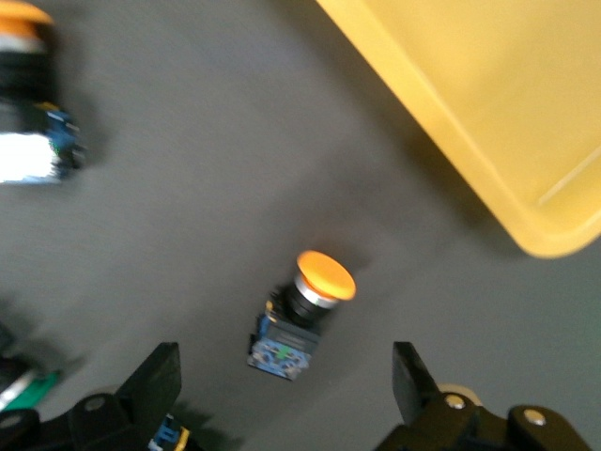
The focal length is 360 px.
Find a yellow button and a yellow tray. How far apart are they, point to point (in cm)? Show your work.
Yellow button: at (326, 276), depth: about 20.1 cm
Yellow tray: at (498, 77), depth: about 20.8 cm
Difference in the image plane: about 15.2 cm
Depth difference = 20.8 - 20.1 = 0.7 cm
Total distance = sqrt(difference in the image plane^2 + depth difference^2) = sqrt(15.2^2 + 0.7^2) = 15.2 cm
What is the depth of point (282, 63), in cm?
19.5
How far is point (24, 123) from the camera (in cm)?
17.3
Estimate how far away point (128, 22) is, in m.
0.179
